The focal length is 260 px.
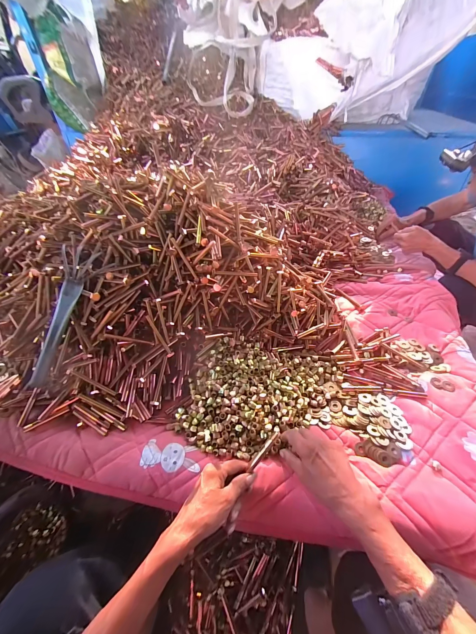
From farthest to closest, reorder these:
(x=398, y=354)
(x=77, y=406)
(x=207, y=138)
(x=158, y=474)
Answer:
(x=207, y=138), (x=398, y=354), (x=77, y=406), (x=158, y=474)

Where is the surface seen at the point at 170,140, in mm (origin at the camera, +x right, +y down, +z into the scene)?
(-335, -884, 1279)

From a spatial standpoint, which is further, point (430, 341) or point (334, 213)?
point (334, 213)

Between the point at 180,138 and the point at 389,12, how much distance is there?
104.1 centimetres

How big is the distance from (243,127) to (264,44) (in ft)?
1.681

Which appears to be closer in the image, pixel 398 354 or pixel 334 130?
pixel 398 354

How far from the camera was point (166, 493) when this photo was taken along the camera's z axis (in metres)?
0.443

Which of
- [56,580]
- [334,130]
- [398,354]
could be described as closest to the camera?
[56,580]

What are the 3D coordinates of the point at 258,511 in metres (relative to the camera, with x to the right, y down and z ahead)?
(0.033, 0.315, 0.413)

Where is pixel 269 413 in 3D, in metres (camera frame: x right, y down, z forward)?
(0.061, 0.186, 0.491)

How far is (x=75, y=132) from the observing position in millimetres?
1737

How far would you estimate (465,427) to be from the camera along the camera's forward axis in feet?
1.591

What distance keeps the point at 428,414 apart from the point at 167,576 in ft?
1.716

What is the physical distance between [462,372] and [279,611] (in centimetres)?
68.9

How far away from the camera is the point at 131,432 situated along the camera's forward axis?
1.630 ft

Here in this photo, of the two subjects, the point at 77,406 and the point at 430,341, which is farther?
the point at 430,341

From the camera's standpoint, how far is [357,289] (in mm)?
812

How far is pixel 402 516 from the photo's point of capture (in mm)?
392

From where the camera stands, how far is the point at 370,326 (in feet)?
2.266

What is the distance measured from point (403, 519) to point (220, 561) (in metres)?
0.472

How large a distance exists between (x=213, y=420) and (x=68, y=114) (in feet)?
6.416

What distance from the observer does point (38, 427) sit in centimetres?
49.4

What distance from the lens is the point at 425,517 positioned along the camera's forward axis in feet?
1.292
